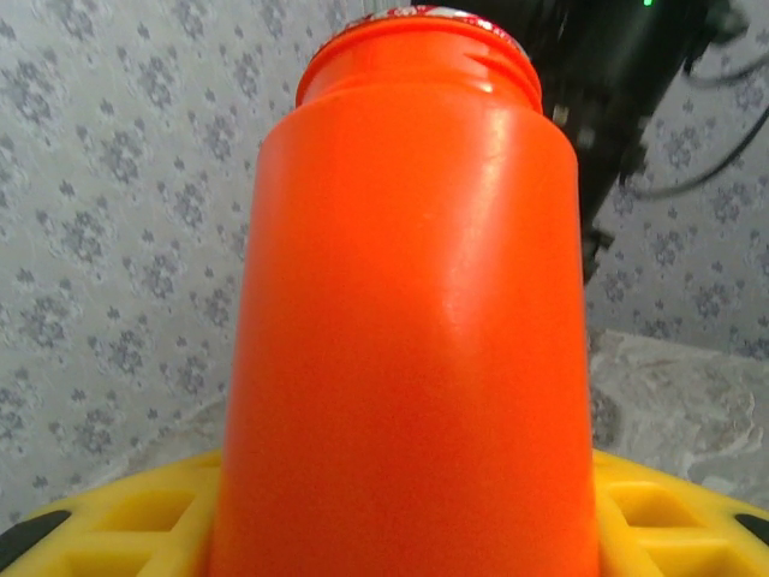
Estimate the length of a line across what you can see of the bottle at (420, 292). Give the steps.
True size ≈ 4.5 cm
Edge pixels: (243, 292), (583, 292)
Size in the image = 583 - 243 = 340 px
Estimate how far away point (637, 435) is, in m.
0.452
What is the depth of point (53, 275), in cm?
43.7
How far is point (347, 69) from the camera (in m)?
0.067
